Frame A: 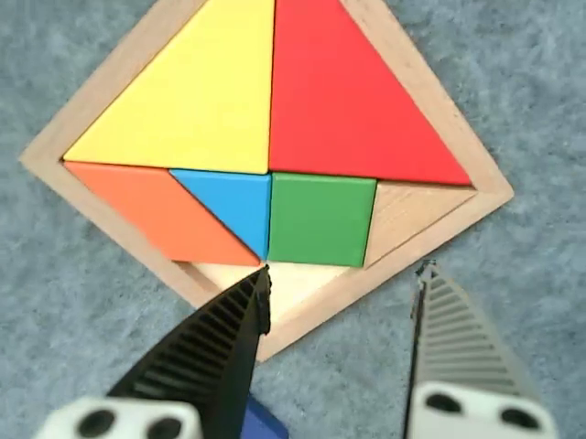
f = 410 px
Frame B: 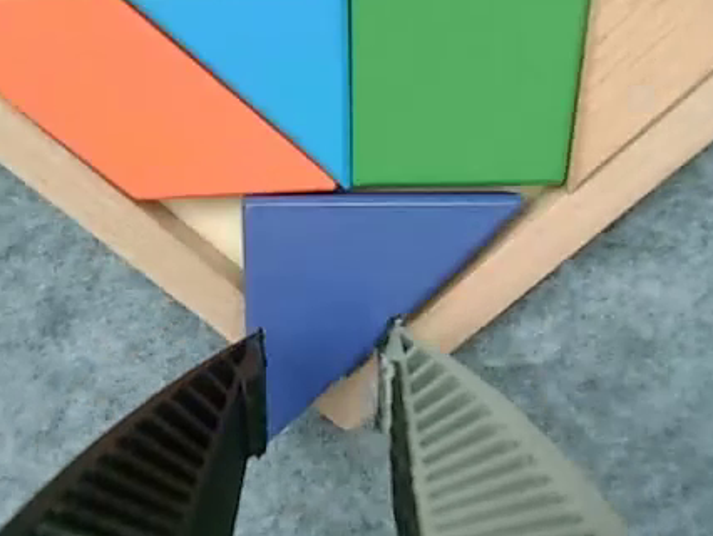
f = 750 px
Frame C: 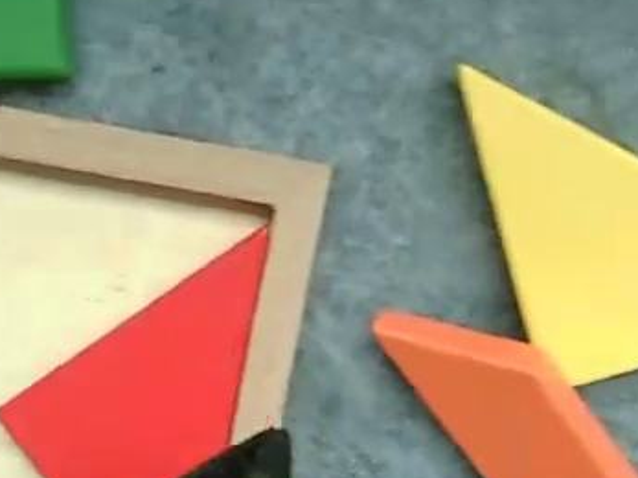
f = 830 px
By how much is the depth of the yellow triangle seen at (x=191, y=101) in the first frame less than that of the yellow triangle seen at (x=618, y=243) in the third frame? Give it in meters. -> 0.031
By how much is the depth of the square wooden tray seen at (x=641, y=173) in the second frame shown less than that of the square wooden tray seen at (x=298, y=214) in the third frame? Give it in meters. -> 0.036
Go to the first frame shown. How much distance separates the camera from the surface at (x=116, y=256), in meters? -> 0.164
